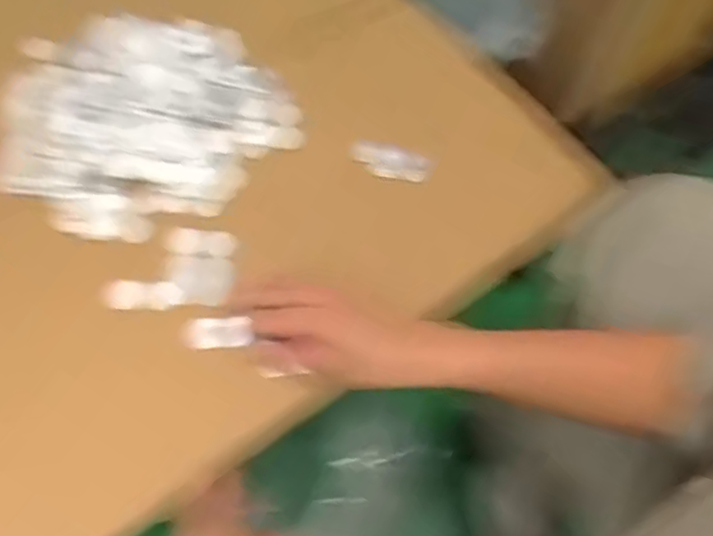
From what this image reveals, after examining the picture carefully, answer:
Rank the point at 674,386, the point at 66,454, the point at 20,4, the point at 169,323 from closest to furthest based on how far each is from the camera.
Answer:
the point at 674,386 < the point at 66,454 < the point at 169,323 < the point at 20,4

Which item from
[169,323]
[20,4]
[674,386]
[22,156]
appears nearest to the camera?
[674,386]

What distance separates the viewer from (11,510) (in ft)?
1.42

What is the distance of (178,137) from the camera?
61.0 cm

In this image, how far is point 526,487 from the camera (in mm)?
631

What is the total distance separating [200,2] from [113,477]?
47.4 cm

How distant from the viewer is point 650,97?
3.257 feet

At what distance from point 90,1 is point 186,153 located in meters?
0.25

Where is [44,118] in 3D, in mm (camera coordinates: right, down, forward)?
(-290, -138, 601)

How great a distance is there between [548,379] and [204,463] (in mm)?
258

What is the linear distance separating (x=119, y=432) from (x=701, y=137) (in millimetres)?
1019

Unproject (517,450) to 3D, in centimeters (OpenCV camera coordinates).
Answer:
(16.5, 18.7, 64.0)

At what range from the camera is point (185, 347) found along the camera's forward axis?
0.51 metres

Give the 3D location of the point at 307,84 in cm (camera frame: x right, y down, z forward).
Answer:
(-5.0, -18.7, 66.0)

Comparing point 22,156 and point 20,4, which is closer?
point 22,156

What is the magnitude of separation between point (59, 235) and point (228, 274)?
147 millimetres

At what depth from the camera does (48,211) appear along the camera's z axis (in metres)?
0.56

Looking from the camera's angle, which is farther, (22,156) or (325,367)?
(22,156)

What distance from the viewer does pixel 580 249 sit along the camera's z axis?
619mm

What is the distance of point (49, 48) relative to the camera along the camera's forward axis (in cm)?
65.0

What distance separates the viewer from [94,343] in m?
0.50

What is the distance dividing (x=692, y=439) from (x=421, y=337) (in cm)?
18.8
